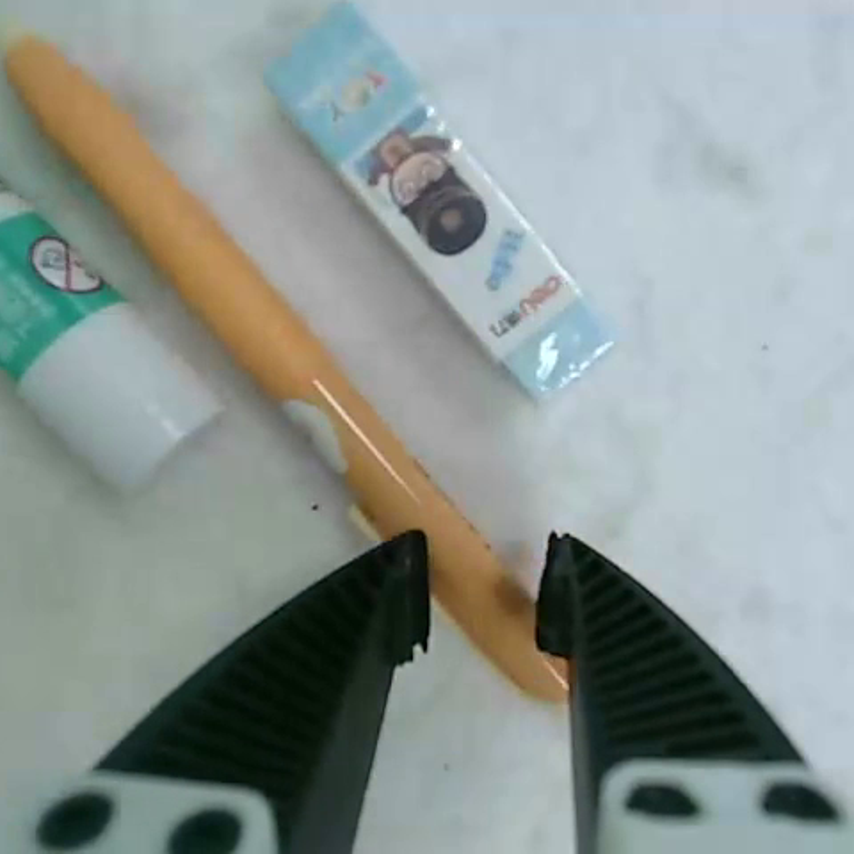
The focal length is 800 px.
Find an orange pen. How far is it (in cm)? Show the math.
Pixel: (216, 276)
Opposite edges: (262, 387), (318, 341)
Span in pixels = sqrt((318 - 262)^2 + (387 - 341)^2) = 72 px
Actual span: about 1.2 cm
Depth = focal length * actual span / span in pixels = 800 * 1.2 / 72 = 13.3 cm
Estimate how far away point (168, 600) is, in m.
0.144
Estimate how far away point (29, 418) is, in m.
0.138
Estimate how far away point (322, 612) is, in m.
0.110
